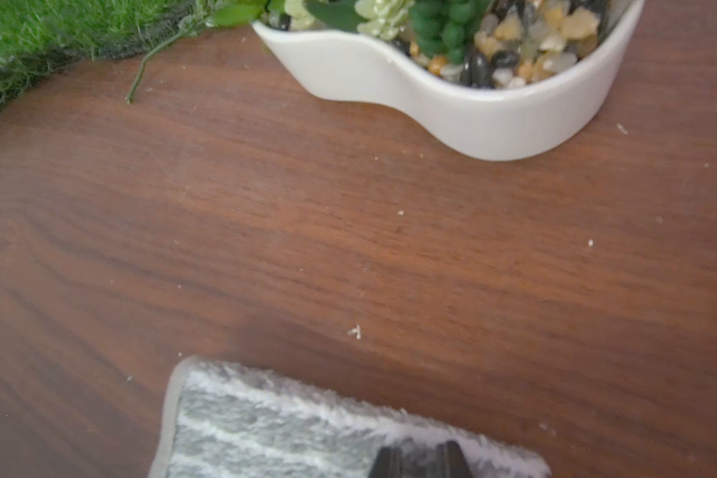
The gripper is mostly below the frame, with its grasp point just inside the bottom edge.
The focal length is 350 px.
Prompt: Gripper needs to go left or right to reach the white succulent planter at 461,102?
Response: The white succulent planter at 461,102? right.

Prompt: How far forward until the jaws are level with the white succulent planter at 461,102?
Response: Roughly 5.6 cm ahead of the tips.

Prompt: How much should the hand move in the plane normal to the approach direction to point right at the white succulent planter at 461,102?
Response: Move the gripper 1.8 cm to the right and 8.0 cm up.

